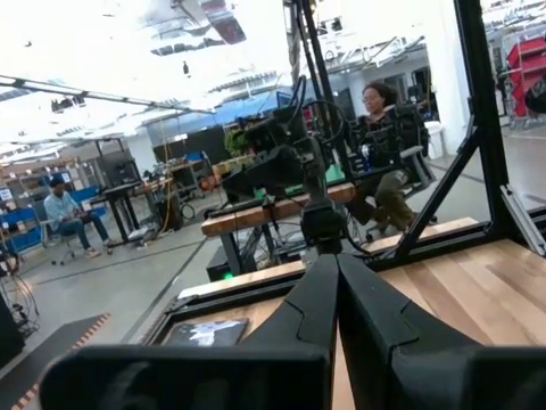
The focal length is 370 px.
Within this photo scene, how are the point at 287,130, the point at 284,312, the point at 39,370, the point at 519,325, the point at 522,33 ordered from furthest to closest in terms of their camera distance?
the point at 522,33 > the point at 39,370 > the point at 287,130 > the point at 519,325 > the point at 284,312

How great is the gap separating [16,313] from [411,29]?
18.754 feet

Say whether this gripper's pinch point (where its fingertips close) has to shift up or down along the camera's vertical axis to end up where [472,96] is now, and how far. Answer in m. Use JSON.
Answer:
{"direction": "up", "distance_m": 0.228}

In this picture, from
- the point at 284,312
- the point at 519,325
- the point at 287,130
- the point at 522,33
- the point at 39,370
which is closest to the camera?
the point at 284,312

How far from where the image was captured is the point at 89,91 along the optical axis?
516.2cm

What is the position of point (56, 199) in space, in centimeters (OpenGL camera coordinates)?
(-292.6, 6.9, -524.1)

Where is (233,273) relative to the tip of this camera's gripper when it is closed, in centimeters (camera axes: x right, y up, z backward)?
(-22.4, -34.7, -187.9)

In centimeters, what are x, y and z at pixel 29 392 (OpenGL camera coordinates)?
(-157.0, -121.1, -249.4)

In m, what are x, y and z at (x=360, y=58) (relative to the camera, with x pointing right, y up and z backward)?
(1.231, 2.059, -5.101)

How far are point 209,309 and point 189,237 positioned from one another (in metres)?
4.574

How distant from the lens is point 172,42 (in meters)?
5.043

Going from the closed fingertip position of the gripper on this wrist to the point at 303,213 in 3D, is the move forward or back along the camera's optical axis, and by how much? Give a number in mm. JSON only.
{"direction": "forward", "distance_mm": 647}

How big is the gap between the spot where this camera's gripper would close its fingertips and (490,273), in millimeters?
623

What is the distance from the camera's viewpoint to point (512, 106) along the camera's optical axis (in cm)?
506.0

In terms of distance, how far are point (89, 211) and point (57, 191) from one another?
463mm

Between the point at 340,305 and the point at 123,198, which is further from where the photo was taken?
the point at 123,198

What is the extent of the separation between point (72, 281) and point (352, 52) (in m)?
4.744

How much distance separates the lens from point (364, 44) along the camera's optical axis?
504.6 cm

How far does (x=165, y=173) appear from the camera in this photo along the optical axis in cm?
557.4

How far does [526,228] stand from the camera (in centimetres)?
65.7

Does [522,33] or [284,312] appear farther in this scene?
[522,33]

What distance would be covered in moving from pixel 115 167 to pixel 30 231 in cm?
134.0

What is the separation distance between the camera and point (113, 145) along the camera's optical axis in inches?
217.72

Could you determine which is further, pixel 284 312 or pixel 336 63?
pixel 336 63

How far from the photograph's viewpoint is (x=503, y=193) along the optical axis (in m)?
0.695

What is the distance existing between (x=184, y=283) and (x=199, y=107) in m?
2.794

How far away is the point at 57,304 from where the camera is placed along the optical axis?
409.6 centimetres
